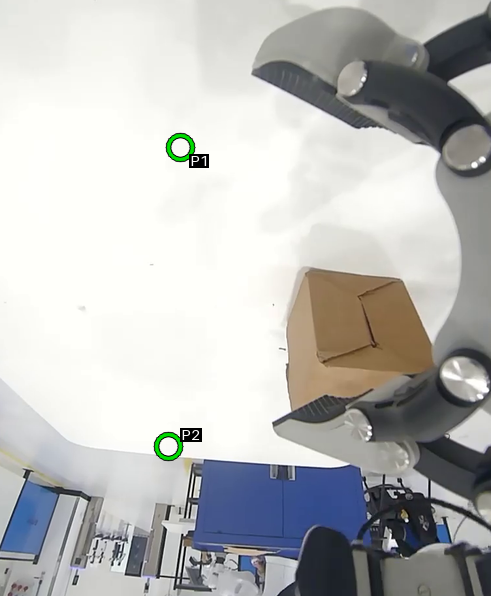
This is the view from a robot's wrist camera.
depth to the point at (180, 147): 18 cm
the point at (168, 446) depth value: 68 cm
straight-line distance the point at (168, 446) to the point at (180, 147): 65 cm
